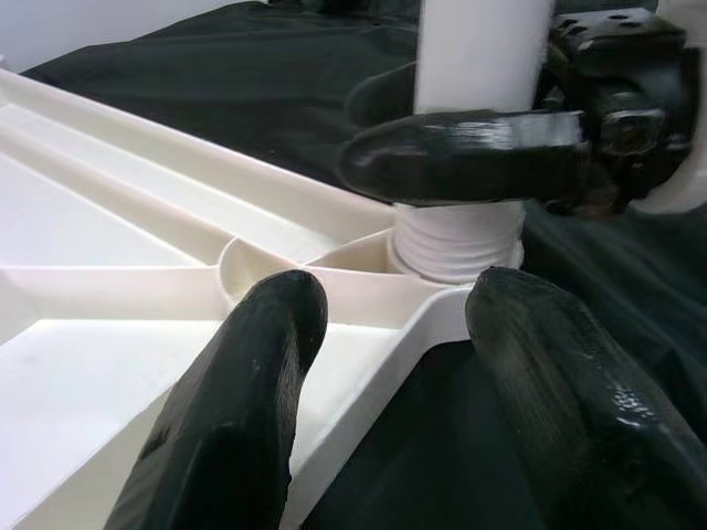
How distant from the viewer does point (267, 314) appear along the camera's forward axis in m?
0.07

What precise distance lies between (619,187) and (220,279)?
0.403ft

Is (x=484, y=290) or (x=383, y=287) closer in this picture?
(x=484, y=290)

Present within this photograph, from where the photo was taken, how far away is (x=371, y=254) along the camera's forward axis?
164 millimetres

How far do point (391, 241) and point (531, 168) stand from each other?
0.188ft

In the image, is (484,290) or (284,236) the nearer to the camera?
(484,290)

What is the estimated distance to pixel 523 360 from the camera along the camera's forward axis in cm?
7.3

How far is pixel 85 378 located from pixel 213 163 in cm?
12.2

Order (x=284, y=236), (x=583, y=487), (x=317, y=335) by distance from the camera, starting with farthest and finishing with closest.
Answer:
(x=284, y=236)
(x=317, y=335)
(x=583, y=487)

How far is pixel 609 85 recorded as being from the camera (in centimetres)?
11.3

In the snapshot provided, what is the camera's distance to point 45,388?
0.489 ft

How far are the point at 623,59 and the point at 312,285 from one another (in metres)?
0.10

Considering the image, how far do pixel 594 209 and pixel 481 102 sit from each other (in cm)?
4.5

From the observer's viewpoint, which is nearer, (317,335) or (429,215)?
(317,335)

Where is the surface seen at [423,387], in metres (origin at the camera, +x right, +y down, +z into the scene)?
(0.023, 0.041, 0.149)

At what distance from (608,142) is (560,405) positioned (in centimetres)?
7.7

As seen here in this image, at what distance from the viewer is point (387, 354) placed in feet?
0.43

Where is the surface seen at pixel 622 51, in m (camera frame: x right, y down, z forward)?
(0.068, -0.054, 0.113)

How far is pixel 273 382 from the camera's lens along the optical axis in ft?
0.21

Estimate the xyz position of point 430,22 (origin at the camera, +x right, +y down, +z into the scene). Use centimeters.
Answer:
(1.9, -6.0, 11.2)

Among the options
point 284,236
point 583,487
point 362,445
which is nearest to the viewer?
point 583,487

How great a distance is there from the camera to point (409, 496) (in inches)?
4.71

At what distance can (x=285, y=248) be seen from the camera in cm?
19.8
